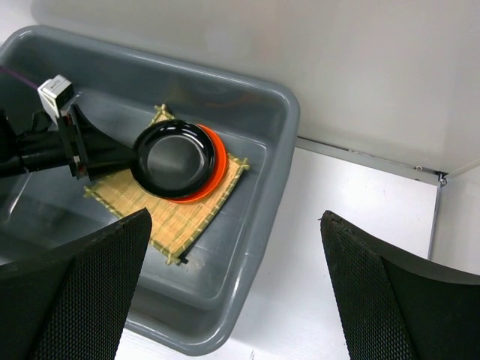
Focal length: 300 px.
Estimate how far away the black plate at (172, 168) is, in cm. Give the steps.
Actual span ~ 14.3 cm
Edge pixels: (167, 197), (180, 120)
Apparent span = sqrt((180 - 167)**2 + (197 - 120)**2) = 78 px
Distance = focal length * actual span / apparent span = 300 * 14.3 / 78 = 55.0 cm
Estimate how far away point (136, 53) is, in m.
0.46
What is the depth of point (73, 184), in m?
0.56
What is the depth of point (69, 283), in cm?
8.1
